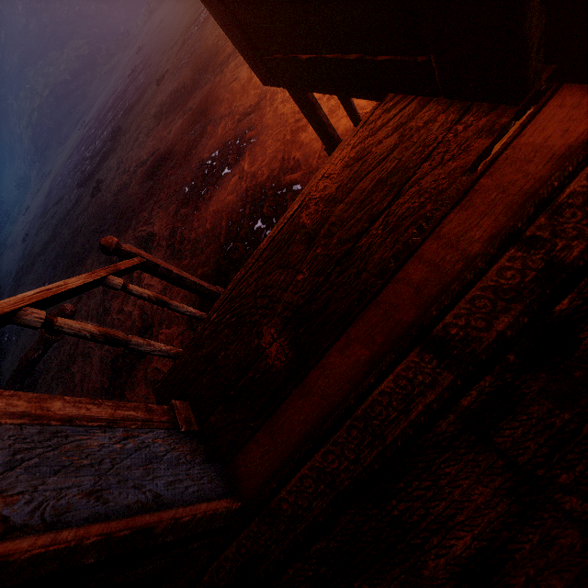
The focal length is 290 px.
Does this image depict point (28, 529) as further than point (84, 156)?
No

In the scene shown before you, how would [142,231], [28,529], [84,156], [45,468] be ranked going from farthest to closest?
1. [84,156]
2. [142,231]
3. [45,468]
4. [28,529]

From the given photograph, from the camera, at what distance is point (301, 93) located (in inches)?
78.9

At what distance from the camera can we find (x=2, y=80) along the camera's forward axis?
21.8 m

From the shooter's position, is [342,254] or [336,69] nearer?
[342,254]

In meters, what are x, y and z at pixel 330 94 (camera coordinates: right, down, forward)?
(0.18, -0.98, 1.44)

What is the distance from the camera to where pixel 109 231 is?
598 centimetres

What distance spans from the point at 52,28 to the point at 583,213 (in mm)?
31745

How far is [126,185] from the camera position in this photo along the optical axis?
6.46 m

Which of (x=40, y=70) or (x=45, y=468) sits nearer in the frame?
(x=45, y=468)

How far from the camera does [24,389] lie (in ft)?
17.1

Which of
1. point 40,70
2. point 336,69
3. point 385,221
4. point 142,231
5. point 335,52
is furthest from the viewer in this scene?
point 40,70

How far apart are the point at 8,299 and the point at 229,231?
248 centimetres

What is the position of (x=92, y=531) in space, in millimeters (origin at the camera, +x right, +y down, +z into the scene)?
(-414, 487, 603)

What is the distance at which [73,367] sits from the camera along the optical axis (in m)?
4.41

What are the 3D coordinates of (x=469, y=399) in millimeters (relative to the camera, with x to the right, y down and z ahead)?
(387, 233, 651)

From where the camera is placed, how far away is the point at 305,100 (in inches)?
80.4

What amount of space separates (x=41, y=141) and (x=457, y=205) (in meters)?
26.4

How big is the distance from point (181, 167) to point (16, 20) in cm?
2933

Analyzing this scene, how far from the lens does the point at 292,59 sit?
1.42m

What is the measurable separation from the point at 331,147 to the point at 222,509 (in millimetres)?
2398

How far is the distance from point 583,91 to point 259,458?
4.50 feet

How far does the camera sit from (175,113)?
6328 millimetres
